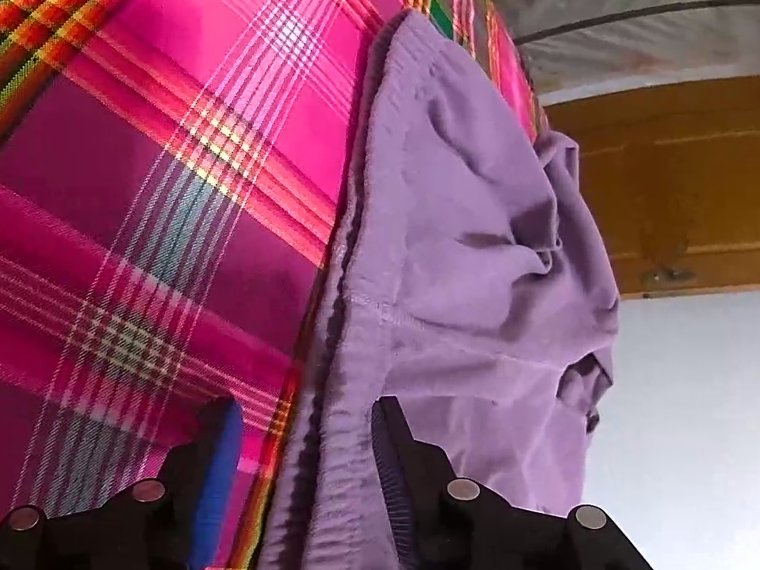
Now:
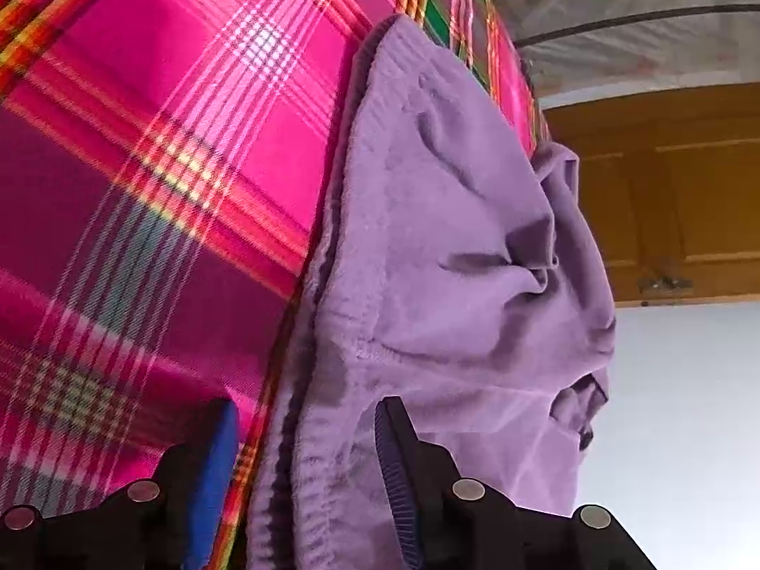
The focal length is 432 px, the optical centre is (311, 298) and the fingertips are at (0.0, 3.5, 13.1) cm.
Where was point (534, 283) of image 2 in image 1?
[539, 264]
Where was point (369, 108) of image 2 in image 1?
[386, 93]
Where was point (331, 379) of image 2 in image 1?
[359, 339]
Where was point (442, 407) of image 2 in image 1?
[461, 371]
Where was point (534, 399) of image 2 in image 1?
[544, 372]
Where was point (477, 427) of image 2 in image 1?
[493, 395]
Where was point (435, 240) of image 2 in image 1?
[448, 218]
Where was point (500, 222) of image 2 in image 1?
[506, 206]
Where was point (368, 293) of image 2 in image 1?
[391, 261]
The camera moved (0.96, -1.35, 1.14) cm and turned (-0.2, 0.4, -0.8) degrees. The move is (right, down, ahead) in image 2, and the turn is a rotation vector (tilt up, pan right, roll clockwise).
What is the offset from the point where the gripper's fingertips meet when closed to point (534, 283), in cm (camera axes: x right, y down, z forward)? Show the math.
In image 1: (539, 264)
Lens distortion: too large to triangulate
Depth: about 26.7 cm
Right of the camera: about 15.2 cm
Down from the camera: about -1.0 cm
From the fingertips = (right, down, depth) - fingertips = (15.2, -1.0, 26.7) - (0.0, 3.5, 13.1) = (15.2, -4.5, 13.6) cm
Would the fingertips close on that exact spot? no
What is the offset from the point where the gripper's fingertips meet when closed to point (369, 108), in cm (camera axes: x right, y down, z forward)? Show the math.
In image 1: (386, 93)
Lens distortion: too large to triangulate
Depth: about 16.6 cm
Right of the camera: about 2.4 cm
Down from the camera: about -7.9 cm
From the fingertips = (right, down, depth) - fingertips = (2.4, -7.9, 16.6) - (0.0, 3.5, 13.1) = (2.4, -11.4, 3.5) cm
Would the fingertips close on that exact spot? no
